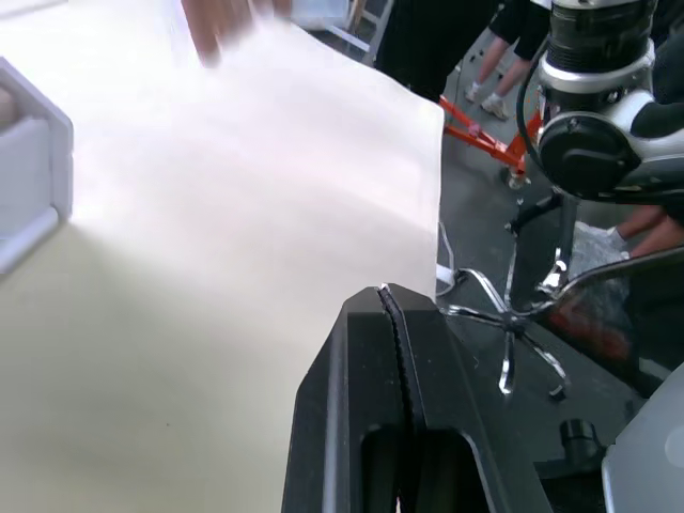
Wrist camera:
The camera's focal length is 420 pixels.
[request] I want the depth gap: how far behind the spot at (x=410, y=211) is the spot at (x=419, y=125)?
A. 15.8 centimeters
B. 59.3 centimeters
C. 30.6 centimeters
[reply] A. 15.8 centimeters
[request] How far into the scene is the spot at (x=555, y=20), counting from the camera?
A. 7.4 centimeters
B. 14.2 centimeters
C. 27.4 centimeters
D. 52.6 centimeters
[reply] C. 27.4 centimeters
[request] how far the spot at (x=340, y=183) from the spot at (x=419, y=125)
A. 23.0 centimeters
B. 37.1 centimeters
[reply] A. 23.0 centimeters
